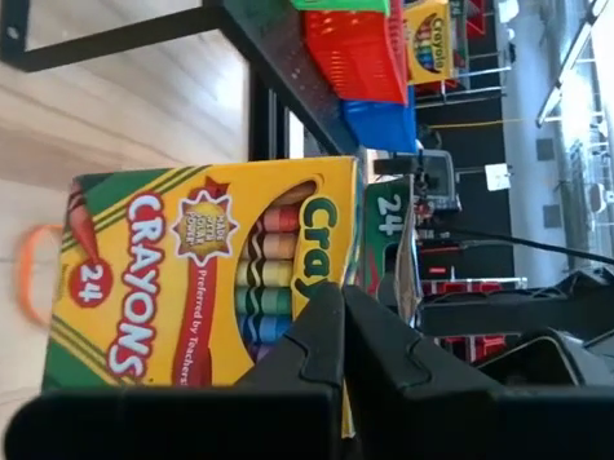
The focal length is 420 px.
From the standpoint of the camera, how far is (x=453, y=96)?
4005 millimetres

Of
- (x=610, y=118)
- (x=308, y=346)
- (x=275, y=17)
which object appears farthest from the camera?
(x=610, y=118)

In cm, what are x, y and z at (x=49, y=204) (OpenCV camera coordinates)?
(-15.3, -1.5, 24.6)

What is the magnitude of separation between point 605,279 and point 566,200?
12.449 ft

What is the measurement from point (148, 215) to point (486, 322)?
396mm

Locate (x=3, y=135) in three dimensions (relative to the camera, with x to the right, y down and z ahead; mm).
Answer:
(-163, -51, 221)

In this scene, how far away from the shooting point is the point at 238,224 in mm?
133

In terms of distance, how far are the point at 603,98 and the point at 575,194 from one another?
81.8 cm

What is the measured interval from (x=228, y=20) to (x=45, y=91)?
13.6cm

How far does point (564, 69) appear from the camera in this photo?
3.650 metres

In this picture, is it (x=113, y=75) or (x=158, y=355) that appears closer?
(x=158, y=355)

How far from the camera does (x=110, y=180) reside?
146mm

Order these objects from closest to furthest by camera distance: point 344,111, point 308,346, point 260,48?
point 308,346
point 260,48
point 344,111

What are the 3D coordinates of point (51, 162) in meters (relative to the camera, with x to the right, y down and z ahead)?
(-0.153, -0.041, 0.247)

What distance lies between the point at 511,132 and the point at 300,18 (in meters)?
4.081

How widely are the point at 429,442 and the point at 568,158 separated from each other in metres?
4.313

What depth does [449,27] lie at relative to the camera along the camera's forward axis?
39.4 cm

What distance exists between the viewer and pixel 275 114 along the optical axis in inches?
21.62

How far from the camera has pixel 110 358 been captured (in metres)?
0.133

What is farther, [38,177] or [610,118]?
[610,118]

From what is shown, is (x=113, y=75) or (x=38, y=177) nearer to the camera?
(x=38, y=177)

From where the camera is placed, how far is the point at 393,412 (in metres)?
0.061

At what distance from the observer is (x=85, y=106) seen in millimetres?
275
